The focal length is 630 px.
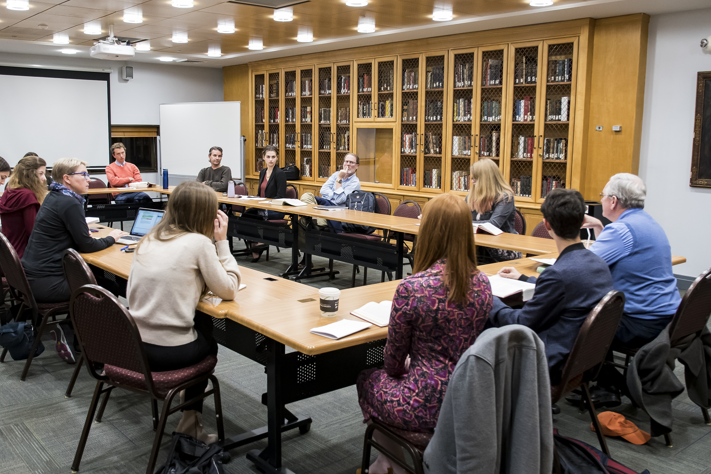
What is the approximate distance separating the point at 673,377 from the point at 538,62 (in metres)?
4.63

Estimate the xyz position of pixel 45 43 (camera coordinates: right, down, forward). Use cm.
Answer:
(-431, -268, 861)

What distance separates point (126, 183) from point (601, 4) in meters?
6.44

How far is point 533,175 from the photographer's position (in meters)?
7.00

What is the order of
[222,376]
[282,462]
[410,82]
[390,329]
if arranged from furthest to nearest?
[410,82]
[222,376]
[282,462]
[390,329]

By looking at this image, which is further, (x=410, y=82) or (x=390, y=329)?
(x=410, y=82)

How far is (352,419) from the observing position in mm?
3243

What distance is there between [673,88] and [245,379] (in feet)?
16.6

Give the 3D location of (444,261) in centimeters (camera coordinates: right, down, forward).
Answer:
(29, 8, 208)

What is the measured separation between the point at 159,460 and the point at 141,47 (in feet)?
25.1

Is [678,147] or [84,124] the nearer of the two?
[678,147]

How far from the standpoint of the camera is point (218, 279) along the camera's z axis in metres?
2.56

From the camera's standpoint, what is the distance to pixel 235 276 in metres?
2.72

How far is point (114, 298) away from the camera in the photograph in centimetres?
229

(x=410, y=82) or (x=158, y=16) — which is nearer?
(x=158, y=16)

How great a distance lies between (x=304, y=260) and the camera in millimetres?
6913

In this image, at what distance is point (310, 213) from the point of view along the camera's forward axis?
240 inches

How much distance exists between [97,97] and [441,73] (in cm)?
613

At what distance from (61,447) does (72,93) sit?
8.84m

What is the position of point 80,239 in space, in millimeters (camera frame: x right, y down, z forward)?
(-1696, 15, 3831)

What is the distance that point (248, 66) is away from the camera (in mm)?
10537

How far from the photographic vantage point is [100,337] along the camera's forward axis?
241 cm

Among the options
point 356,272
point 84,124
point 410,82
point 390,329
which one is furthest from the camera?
point 84,124
